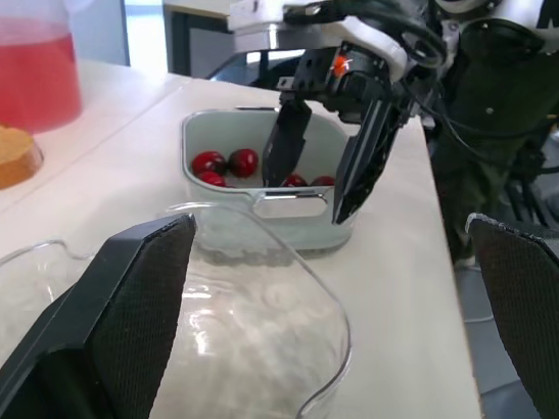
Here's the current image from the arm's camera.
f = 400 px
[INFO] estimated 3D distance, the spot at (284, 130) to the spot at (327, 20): 0.118 metres
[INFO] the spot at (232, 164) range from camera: 0.396 metres
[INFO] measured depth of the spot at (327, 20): 0.218 metres
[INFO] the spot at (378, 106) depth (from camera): 0.221 metres
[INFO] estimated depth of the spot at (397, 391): 0.250 metres
